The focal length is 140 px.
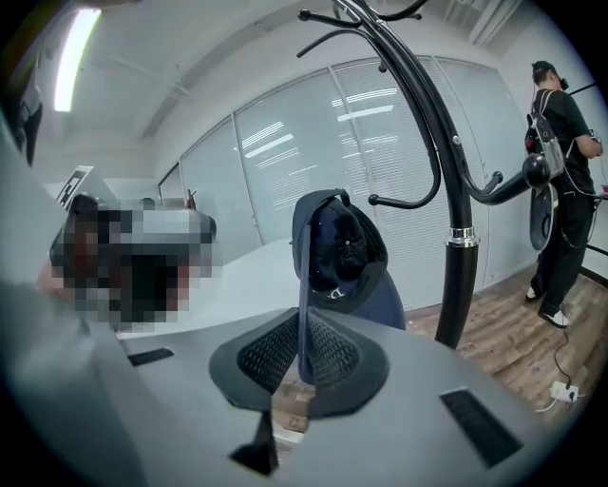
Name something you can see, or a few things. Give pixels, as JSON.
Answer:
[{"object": "cap", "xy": [339, 252]}]

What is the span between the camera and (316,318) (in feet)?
0.290

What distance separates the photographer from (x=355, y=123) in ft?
2.900

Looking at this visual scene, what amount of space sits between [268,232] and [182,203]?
4.860 ft

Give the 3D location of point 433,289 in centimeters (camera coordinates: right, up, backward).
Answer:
(114.8, -43.3, -99.5)

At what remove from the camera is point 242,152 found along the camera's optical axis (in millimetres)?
1187

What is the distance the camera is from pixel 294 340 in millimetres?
92

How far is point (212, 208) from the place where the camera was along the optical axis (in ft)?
4.693

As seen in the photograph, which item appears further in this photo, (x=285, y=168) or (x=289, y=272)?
(x=285, y=168)

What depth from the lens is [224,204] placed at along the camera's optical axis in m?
1.366

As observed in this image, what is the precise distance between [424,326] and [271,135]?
217.7 cm

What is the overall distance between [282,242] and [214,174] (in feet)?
3.703

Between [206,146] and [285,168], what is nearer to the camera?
[285,168]

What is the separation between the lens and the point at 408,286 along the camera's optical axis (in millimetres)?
1062

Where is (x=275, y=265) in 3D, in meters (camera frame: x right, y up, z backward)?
(-0.108, -0.092, -0.525)

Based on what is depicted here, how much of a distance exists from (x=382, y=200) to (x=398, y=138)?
3.549ft

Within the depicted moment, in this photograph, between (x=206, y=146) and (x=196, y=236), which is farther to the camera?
(x=206, y=146)

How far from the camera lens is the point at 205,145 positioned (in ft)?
4.230
